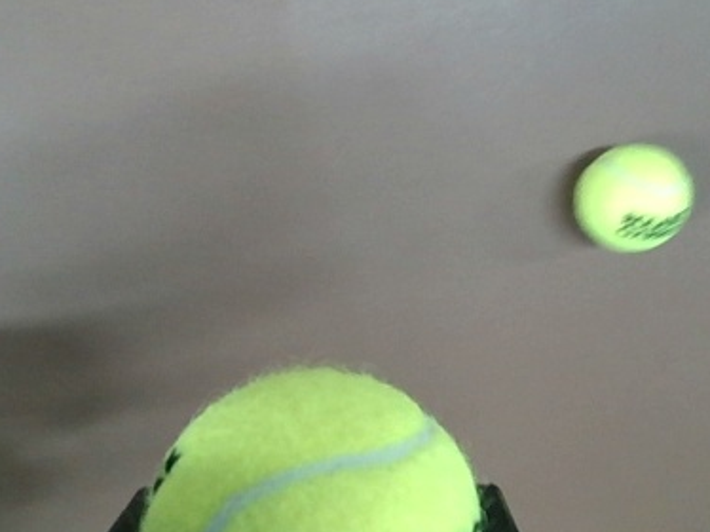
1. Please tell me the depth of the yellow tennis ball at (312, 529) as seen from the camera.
~12.0 centimeters
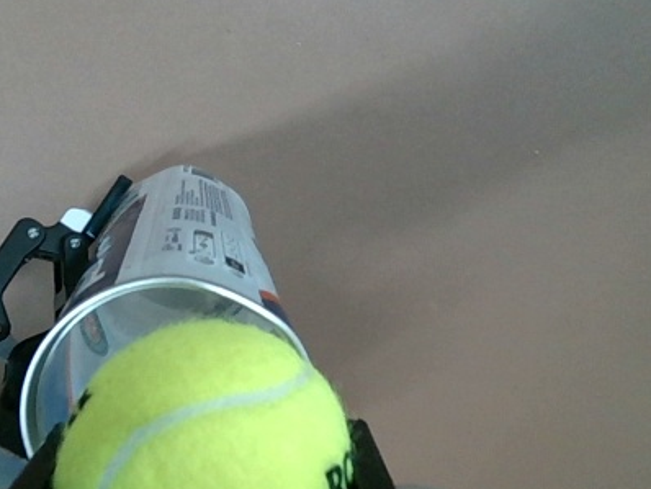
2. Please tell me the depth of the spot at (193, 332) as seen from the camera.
~13.6 centimeters
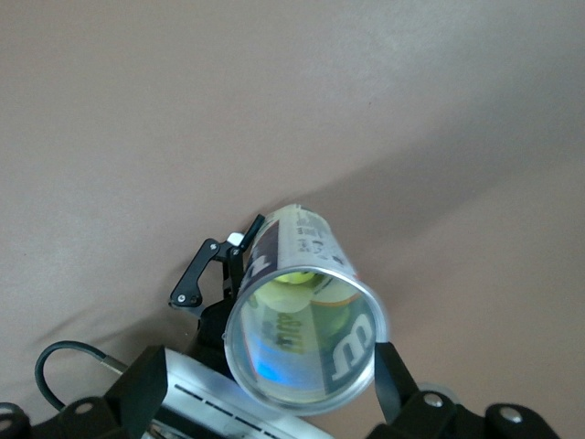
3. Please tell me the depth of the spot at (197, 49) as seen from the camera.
~33.0 centimeters
